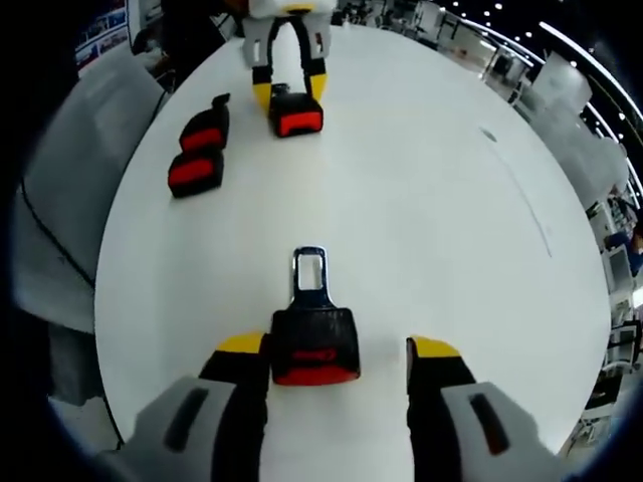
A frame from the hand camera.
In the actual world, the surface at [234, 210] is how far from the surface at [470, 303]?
Roughly 21.5 cm.
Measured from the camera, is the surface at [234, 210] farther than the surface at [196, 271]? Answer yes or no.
Yes.
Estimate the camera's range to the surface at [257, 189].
Looks like 17.1 cm.
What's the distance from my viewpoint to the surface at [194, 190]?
Estimated at 15.1 cm.
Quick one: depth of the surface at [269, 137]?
I'd estimate 20.1 cm.
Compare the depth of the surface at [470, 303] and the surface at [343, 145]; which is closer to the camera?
It's the surface at [470, 303].
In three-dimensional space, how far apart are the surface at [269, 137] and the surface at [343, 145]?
They're about 7.9 cm apart.
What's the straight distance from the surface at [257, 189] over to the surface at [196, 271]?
Somewhere around 8.5 cm.
